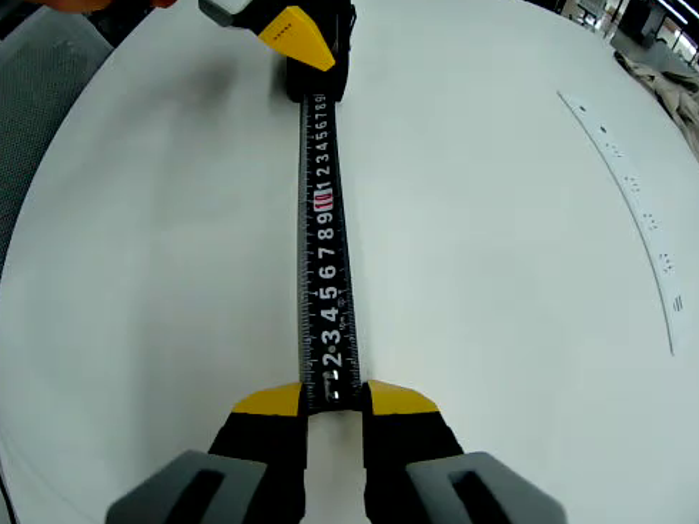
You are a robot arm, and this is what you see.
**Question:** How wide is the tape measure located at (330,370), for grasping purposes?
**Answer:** It measures about 22 mm.

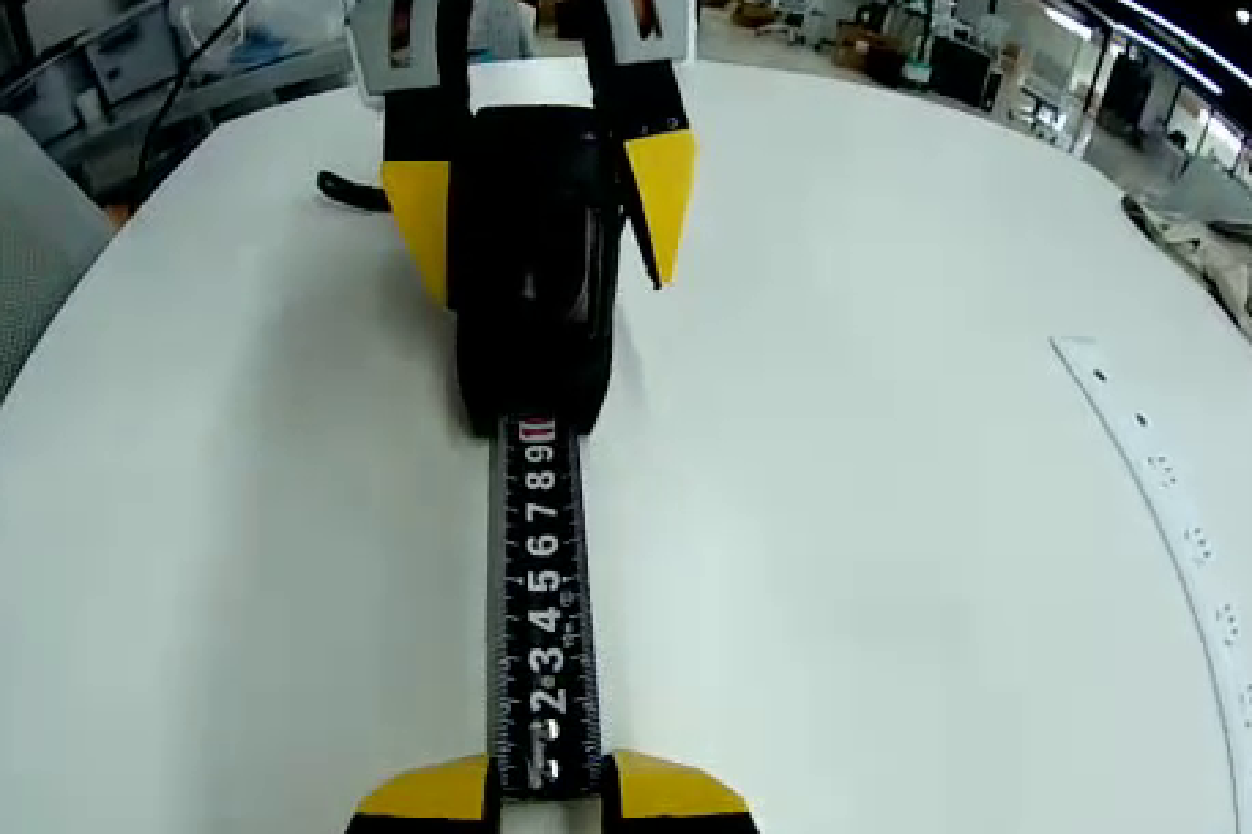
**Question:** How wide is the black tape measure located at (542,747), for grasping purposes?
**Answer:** It measures about 23 mm.

